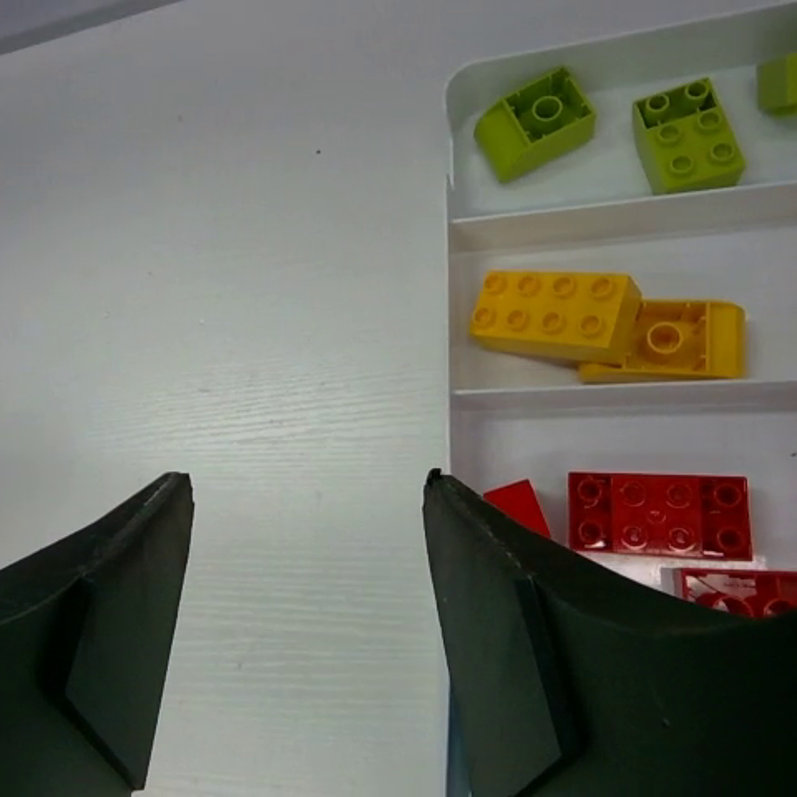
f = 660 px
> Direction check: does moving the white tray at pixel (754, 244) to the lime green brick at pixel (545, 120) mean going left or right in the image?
Left
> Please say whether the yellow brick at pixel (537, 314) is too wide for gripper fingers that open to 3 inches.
Nope
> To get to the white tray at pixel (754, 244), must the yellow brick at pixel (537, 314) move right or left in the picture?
Right
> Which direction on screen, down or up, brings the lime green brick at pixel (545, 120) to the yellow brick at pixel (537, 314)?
Down
